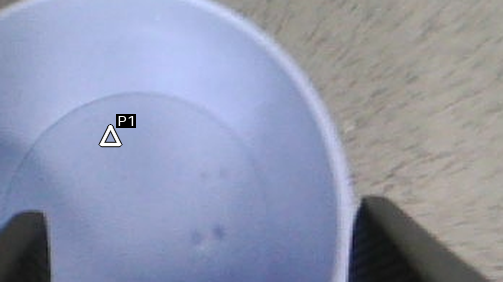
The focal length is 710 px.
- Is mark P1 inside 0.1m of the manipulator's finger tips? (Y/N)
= N
